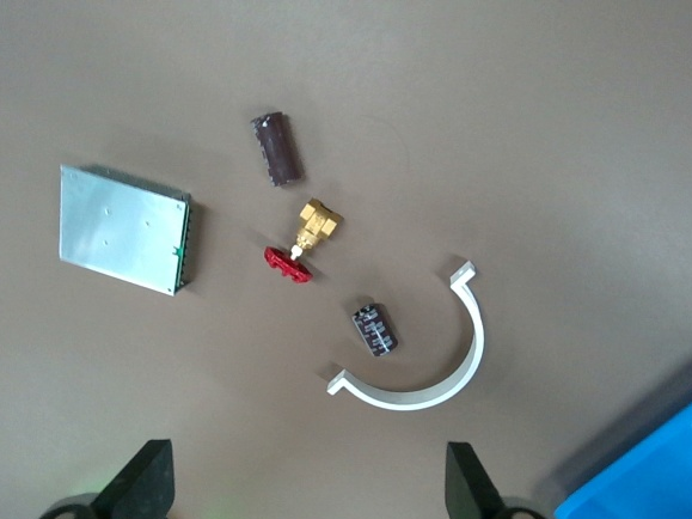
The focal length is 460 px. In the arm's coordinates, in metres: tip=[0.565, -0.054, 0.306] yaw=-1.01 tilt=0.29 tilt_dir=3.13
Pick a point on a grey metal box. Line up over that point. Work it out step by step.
Grey metal box: at (126, 231)
Spot straight below the gripper: (377, 252)
Error right in the picture ≈ -0.245 m
Error up in the picture ≈ 0.026 m
Picture right, in the arm's axes = (cos(yaw), sin(yaw)) = (cos(-1.01), sin(-1.01)) = (0.532, -0.847)
Picture up, in the arm's axes = (-sin(yaw), cos(yaw)) = (0.847, 0.532)
Move = error right · picture right + error up · picture up = -0.245 · (0.532, -0.847) + 0.026 · (0.847, 0.532) = (-0.108, 0.221) m
Goal = tip + move = (0.565, -0.054) + (-0.108, 0.221) = (0.457, 0.167) m
Length of the move = √((-0.108)² + 0.221²) = 0.246 m
Lined up already (within 0.02 m)? 0.246 ≥ 0.02, so no
